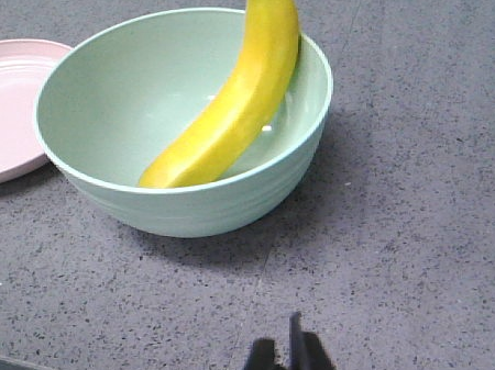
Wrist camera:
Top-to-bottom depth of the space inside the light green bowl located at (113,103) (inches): 3.4
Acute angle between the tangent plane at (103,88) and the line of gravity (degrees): 20
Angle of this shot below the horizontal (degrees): 45
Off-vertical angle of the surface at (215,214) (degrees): 14
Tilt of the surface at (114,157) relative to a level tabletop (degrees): 55
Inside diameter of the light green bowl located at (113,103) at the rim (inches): 7.4
